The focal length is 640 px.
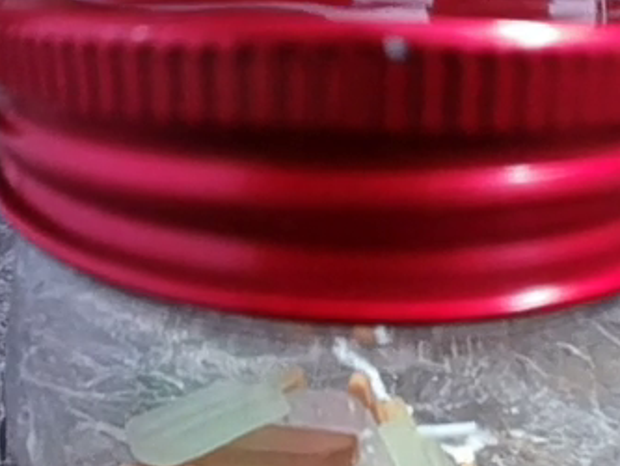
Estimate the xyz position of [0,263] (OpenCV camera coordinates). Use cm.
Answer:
(-12.4, 1.3, 23.7)

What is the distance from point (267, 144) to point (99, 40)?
0.037 ft

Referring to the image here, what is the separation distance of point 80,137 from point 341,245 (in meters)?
0.018

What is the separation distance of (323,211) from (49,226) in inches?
0.83

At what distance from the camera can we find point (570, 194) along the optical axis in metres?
0.037

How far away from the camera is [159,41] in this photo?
0.108ft

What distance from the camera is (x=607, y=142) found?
0.037 metres

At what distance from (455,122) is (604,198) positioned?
1.3 cm

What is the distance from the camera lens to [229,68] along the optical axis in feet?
0.108

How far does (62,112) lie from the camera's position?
3.8 centimetres

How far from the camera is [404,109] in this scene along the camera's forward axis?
0.033 m

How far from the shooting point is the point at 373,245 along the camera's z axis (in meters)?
0.038

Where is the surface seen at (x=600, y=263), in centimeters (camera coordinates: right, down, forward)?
(2.0, 0.2, 4.2)

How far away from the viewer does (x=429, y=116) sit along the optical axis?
0.033 meters

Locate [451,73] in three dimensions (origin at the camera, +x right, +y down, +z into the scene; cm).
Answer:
(0.7, -0.8, 3.2)

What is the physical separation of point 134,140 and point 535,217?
0.025 m

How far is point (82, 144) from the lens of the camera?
0.039 m
